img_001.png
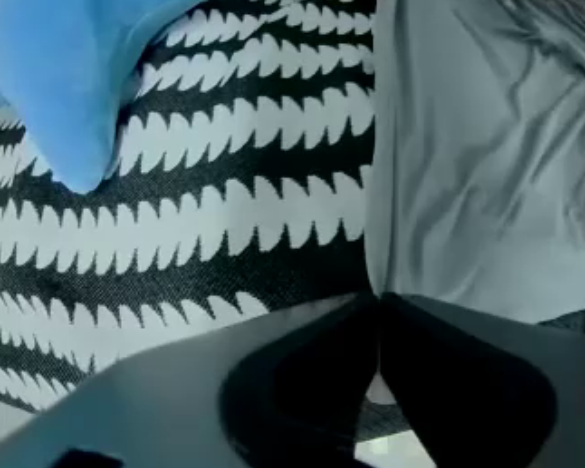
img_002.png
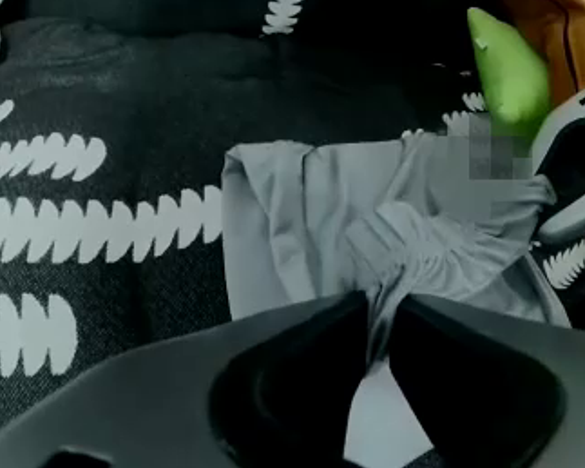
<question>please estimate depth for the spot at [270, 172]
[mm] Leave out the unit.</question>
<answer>194</answer>
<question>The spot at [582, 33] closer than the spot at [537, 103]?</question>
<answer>Yes.</answer>
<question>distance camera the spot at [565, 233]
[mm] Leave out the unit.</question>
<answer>121</answer>
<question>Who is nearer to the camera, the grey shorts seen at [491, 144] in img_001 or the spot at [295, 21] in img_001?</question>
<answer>grey shorts seen at [491, 144] in img_001</answer>
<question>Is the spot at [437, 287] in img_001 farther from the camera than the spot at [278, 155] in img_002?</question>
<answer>No.</answer>
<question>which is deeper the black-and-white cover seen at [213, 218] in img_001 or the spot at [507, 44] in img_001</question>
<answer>spot at [507, 44] in img_001</answer>
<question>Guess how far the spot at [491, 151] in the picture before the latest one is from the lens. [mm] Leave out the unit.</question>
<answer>163</answer>
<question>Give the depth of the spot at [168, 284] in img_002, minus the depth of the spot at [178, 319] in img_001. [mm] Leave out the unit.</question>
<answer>26</answer>
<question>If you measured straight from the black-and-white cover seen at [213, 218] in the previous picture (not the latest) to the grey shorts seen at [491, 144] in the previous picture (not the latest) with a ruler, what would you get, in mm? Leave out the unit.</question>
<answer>206</answer>
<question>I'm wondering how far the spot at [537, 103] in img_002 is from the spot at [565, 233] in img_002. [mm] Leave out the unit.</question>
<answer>275</answer>
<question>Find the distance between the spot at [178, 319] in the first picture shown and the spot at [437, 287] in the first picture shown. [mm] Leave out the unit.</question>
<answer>145</answer>
